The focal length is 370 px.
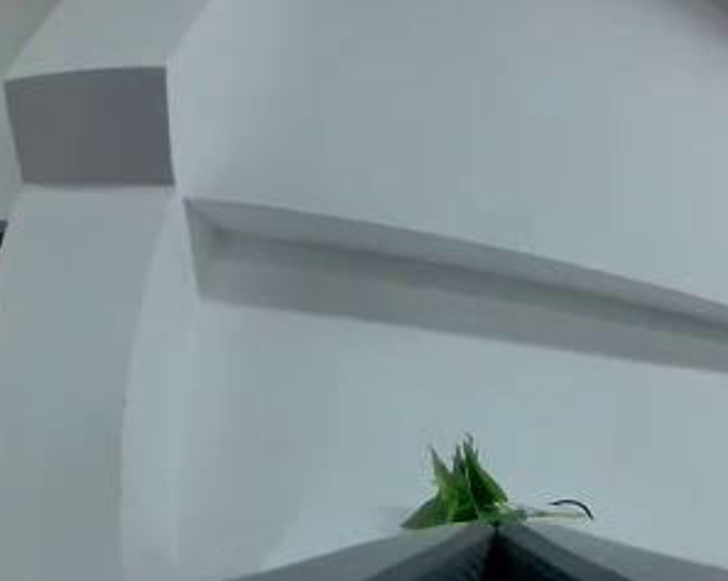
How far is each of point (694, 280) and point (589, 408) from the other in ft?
1.336

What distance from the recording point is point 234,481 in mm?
707

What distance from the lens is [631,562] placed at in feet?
0.182

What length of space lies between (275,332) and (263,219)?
8.80 inches

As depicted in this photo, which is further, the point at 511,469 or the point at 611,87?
the point at 611,87

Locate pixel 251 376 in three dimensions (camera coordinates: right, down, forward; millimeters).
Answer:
(-233, 167, 767)

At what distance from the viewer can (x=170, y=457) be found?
0.690m

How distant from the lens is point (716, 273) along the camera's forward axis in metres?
0.634

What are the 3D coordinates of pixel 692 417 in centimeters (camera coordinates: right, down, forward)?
(86.4, 33.3, 68.7)

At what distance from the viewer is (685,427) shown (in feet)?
2.236

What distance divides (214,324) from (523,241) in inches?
25.44

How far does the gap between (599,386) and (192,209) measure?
3.141 ft

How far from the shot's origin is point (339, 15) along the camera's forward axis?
82.9 cm

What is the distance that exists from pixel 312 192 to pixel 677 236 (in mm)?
807

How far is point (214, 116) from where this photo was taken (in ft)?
2.436

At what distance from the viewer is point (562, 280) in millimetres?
739

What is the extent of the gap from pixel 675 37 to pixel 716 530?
5.513ft

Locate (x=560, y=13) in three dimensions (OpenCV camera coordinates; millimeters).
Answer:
(493, -840, 868)

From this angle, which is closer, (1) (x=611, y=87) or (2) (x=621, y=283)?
(2) (x=621, y=283)

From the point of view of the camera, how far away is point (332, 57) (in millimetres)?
785
